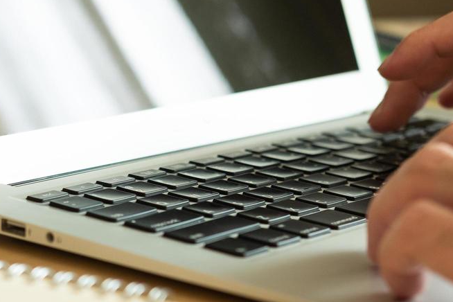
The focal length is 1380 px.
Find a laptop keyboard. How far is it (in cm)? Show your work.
Pixel: (252, 189)
Endpoints: (26, 198), (445, 125)
Size in the image = sqrt((445 - 26)^2 + (198 - 125)^2) = 425 px
Actual size: about 18.3 cm
Depth = focal length * actual size / size in the image = 1380 * 18.3 / 425 = 59.4 cm
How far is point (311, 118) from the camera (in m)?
0.770
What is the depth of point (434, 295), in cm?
48.9
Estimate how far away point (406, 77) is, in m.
0.718
